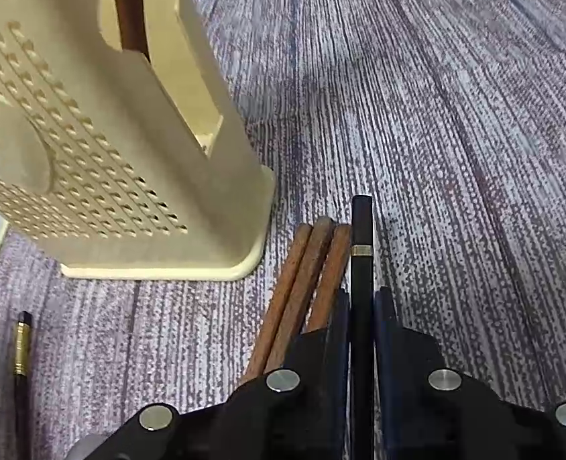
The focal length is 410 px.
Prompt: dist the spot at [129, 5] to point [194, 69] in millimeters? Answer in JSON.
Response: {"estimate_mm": 39}

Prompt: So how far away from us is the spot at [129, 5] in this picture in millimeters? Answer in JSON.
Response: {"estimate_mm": 102}

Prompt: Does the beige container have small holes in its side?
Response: Yes, it does.

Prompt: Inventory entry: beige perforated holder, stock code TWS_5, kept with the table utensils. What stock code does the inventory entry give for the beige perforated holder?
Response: The stock code given for the holder is TWS_5.

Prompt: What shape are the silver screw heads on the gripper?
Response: The silver screw heads are round.

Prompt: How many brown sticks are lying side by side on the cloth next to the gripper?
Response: There are three brown sticks lying side by side.

